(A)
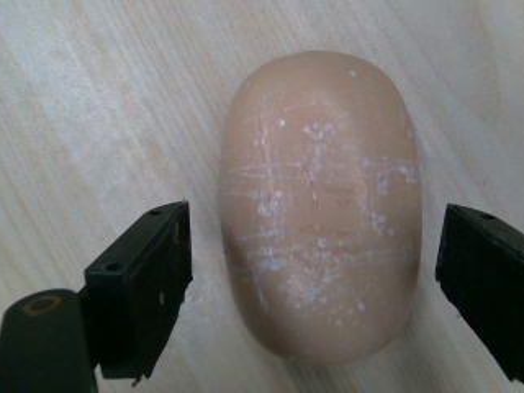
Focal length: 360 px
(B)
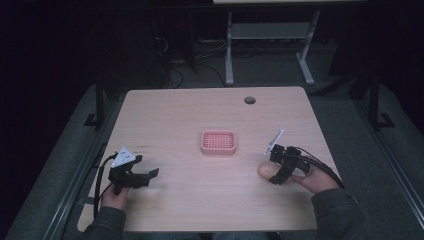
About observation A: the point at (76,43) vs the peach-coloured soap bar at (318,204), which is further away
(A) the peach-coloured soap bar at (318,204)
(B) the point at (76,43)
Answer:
B
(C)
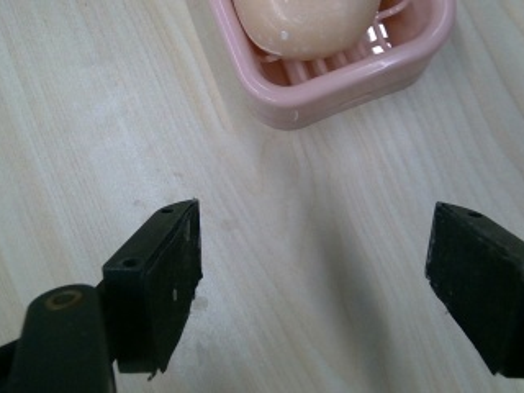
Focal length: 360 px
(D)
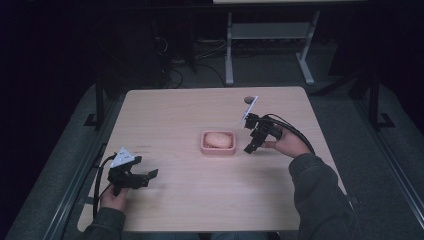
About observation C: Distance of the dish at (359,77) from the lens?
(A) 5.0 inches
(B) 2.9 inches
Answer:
A
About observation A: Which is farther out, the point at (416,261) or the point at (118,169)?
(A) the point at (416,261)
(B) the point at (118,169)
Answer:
B
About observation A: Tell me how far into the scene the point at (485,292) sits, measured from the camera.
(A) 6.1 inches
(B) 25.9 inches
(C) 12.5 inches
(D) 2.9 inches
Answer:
D
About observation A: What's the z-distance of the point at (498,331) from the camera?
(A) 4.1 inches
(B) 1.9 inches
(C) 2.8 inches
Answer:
C
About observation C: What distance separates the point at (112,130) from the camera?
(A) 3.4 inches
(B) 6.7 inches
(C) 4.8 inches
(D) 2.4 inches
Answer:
B
